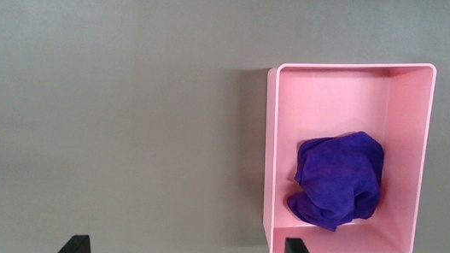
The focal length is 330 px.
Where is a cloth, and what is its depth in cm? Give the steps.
Position in the image: (339, 173)
Edge pixels: (326, 228), (347, 135)
Span in the image = √((347 - 326)² + (228 - 135)²) = 95 px
Actual span ≈ 17.3 cm
Depth = focal length × actual span / span in the image = 330 × 17.3 / 95 = 60.1 cm
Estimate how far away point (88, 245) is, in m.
0.149
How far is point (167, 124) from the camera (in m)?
0.580
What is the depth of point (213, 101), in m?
0.578
